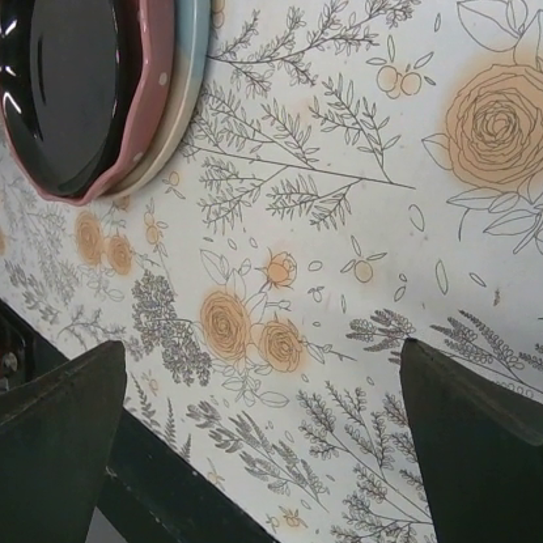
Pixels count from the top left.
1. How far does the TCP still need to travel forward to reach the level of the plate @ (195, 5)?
0.175 m
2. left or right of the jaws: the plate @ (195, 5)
left
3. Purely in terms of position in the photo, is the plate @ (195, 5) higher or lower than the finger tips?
higher
